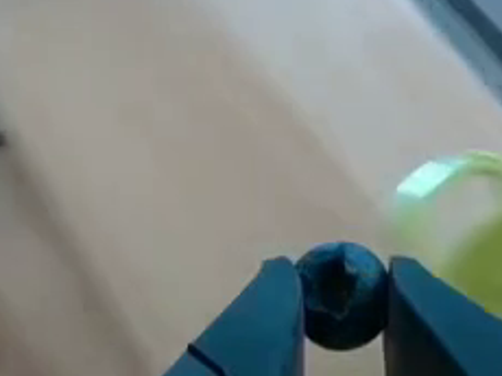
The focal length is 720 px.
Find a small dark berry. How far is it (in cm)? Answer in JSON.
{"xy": [343, 291], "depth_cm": 10.3}
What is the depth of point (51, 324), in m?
0.374
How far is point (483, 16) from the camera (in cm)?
186.0
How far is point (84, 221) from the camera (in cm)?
25.2
